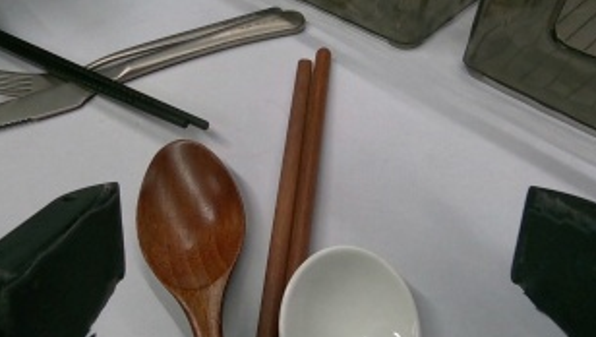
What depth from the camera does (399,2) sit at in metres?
0.21

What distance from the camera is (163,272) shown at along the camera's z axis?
0.479 ft

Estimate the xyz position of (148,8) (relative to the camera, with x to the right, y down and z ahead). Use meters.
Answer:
(-0.105, -0.112, 0.287)

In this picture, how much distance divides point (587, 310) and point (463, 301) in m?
0.07

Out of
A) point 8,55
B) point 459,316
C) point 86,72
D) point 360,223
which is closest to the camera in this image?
point 459,316

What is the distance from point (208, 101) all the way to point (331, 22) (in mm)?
92

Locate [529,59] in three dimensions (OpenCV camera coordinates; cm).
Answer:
(9.9, -4.7, 18.4)

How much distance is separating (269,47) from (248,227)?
12.0 centimetres

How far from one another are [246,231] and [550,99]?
143mm

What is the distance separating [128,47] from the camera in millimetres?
259

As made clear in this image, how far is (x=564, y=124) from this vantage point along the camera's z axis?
18.9cm

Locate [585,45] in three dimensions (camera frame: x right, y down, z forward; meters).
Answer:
(0.142, -0.061, 0.214)

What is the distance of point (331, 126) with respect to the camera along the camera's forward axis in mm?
200

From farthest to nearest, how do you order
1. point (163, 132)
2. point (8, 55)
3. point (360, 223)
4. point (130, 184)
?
point (8, 55)
point (163, 132)
point (130, 184)
point (360, 223)

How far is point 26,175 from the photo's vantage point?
7.78 inches

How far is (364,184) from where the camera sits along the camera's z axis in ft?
0.58

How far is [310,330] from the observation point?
13.3cm

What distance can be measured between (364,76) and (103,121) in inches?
5.50

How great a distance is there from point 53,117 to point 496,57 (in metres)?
0.23

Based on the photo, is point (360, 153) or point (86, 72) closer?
point (360, 153)

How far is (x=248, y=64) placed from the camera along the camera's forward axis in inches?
9.29

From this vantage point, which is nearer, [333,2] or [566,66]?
[566,66]
